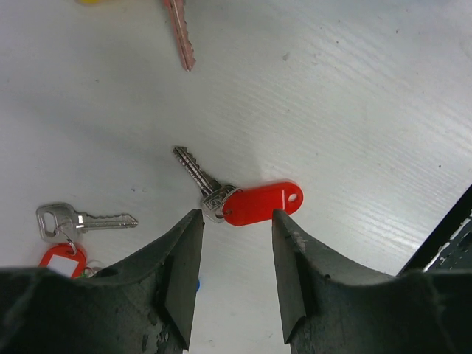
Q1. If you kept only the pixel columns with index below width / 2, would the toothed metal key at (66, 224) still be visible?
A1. yes

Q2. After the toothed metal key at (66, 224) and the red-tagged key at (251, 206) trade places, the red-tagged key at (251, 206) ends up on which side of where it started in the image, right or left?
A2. left

